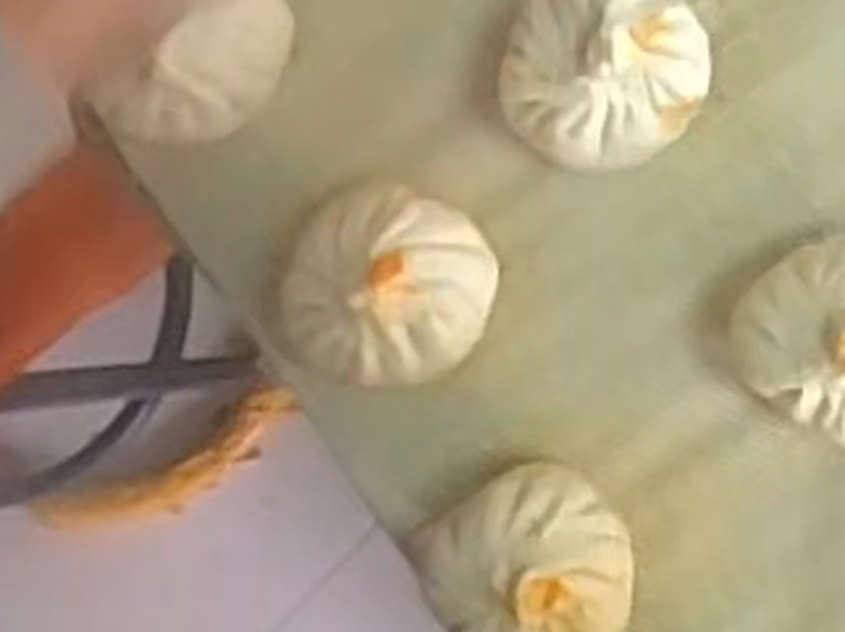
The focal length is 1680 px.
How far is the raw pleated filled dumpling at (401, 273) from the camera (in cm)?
43.9
